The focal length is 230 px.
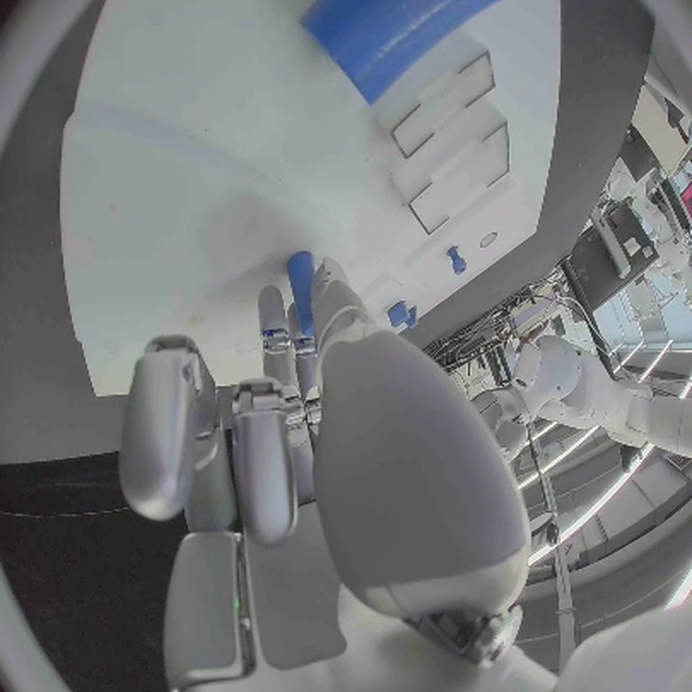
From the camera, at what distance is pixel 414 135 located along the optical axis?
0.301ft

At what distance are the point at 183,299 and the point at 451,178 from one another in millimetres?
174

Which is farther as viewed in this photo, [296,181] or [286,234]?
[286,234]

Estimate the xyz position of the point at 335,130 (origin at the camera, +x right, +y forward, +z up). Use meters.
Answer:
(-0.006, 0.089, 0.079)

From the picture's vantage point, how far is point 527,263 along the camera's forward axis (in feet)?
1.176

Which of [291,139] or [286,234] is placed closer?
[291,139]

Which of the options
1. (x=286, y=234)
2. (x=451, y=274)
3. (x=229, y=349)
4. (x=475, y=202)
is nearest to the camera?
(x=286, y=234)

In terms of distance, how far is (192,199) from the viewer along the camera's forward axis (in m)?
0.085

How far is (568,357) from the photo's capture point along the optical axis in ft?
0.779

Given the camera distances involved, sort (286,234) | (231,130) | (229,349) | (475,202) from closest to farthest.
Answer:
(231,130)
(286,234)
(475,202)
(229,349)

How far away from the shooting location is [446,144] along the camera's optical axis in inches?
3.85

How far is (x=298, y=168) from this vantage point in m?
0.098

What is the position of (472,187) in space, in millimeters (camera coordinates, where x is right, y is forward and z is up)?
(80, 122, 84)

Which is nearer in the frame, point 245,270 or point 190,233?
point 190,233

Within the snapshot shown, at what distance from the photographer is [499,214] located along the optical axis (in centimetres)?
18.3

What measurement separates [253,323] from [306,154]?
0.404ft

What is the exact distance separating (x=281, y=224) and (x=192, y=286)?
0.205ft

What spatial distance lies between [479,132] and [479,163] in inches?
0.72

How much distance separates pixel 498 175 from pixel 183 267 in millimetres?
196

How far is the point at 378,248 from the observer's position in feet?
0.565

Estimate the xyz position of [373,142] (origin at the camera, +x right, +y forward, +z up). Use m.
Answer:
(0.012, 0.100, 0.083)

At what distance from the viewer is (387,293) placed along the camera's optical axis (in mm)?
234

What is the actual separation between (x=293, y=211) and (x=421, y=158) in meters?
0.072
